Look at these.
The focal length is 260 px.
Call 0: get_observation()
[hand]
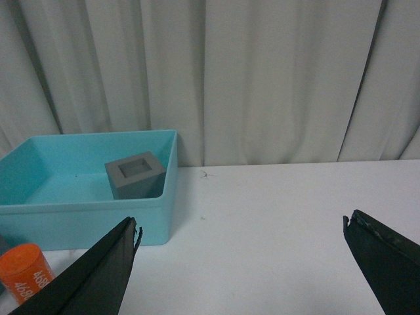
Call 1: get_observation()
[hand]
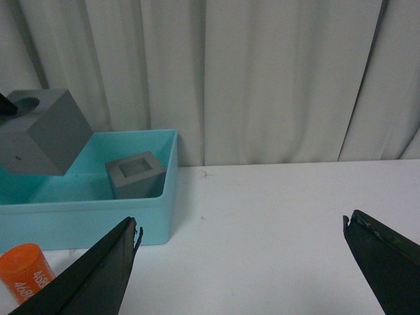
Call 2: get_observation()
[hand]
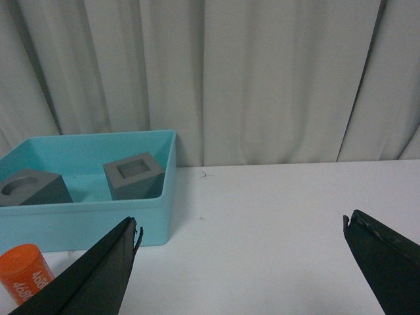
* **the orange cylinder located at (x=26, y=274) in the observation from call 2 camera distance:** 301 millimeters
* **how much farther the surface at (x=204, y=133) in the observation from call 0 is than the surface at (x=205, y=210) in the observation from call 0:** 82 millimeters
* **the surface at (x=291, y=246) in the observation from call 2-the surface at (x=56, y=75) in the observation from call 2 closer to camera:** the surface at (x=291, y=246) in the observation from call 2
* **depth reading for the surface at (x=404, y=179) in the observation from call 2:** 570 millimeters
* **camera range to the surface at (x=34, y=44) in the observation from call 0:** 491 millimeters
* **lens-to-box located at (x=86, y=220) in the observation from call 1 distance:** 384 millimeters
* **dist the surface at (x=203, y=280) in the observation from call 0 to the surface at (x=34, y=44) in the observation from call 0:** 522 millimeters
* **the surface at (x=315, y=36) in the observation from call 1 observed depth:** 479 millimeters
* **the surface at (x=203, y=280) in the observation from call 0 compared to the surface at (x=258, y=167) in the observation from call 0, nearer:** the surface at (x=203, y=280) in the observation from call 0
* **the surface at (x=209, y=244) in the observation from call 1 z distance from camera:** 428 millimeters
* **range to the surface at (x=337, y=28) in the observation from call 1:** 460 millimeters
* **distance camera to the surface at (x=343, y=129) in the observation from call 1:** 579 millimeters
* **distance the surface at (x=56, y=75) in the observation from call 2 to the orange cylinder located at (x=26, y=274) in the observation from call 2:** 380 millimeters
